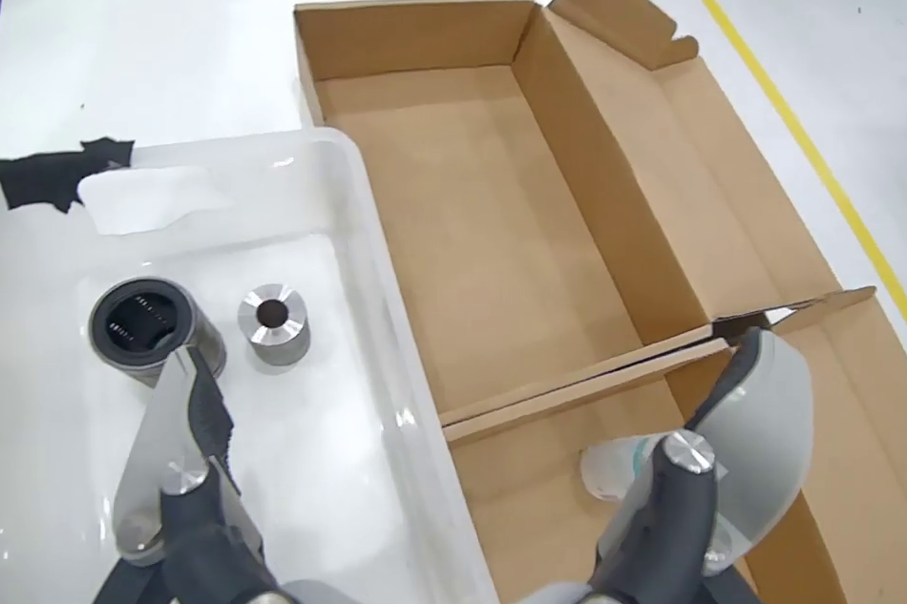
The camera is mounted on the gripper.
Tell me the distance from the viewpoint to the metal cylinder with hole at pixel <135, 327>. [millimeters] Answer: 257
